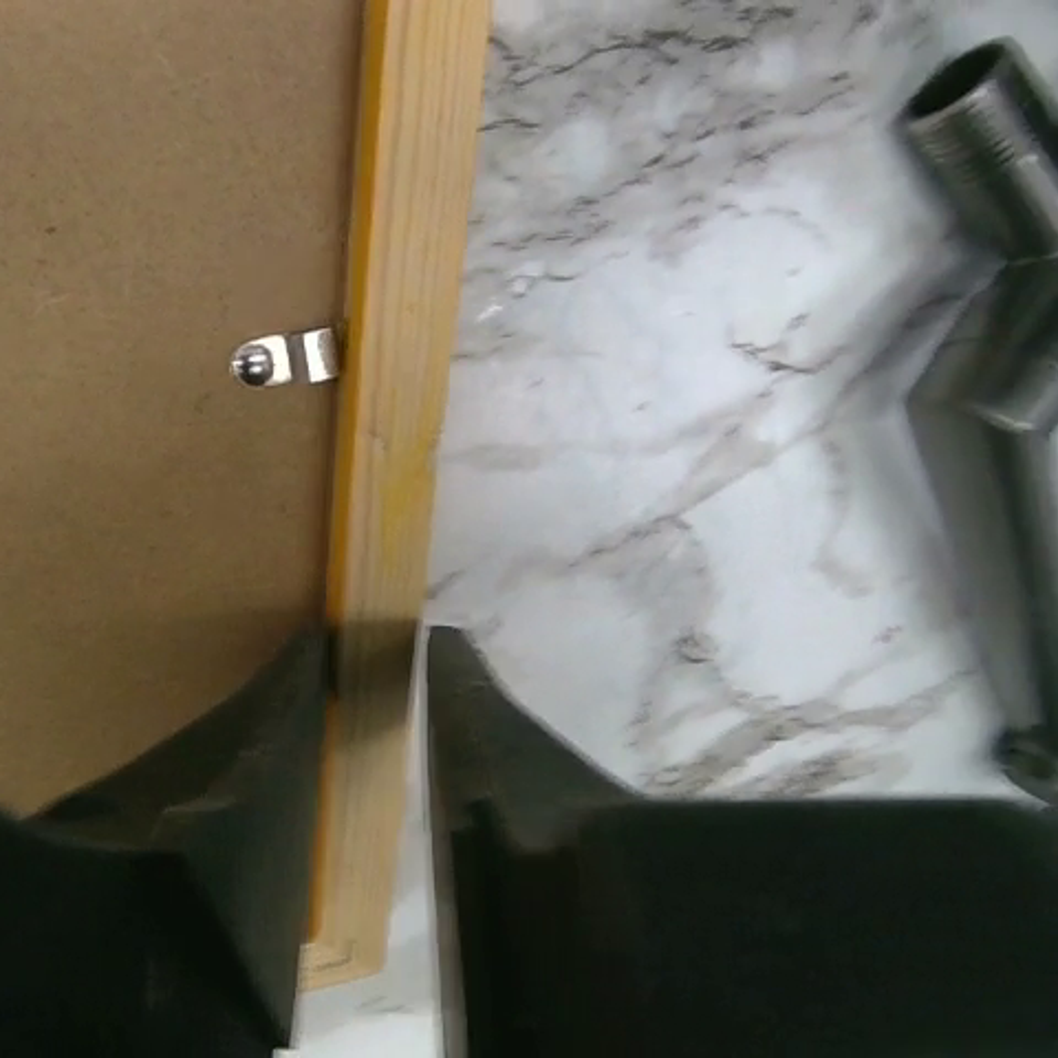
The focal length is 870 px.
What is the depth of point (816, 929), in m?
0.031
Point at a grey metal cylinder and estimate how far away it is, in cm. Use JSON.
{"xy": [984, 126], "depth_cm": 15.4}
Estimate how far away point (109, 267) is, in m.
0.115
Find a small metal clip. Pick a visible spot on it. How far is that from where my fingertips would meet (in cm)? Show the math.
Where the fingertips would meet: pixel (383, 648), depth ≈ 14.9 cm
Small metal clip: pixel (305, 353), depth ≈ 12.9 cm
Forward = object depth - fingertip depth = 12.9 - 14.9 = -2.0 cm
Right of the fingertips ≈ -1.1 cm
Down from the fingertips ≈ -4.7 cm
Total distance = √(forward² + right² + down²) = √((-2.0)² + (-1.1)² + (-4.7)²) = 5.2 cm
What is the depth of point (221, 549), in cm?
13.8
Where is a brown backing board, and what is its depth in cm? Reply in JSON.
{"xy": [14, 534], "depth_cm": 12.5}
